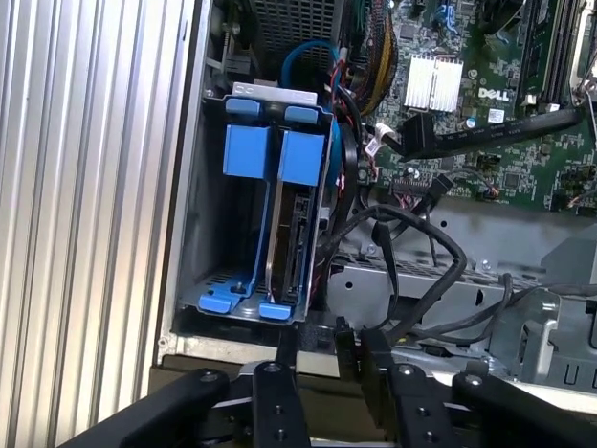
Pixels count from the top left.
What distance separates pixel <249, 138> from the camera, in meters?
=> 0.196 meters
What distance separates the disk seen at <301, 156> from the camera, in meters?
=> 0.196 meters
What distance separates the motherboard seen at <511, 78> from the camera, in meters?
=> 0.321 meters
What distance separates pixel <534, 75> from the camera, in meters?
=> 0.304 meters
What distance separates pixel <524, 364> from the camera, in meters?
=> 0.208 meters
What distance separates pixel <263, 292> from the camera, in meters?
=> 0.236 meters
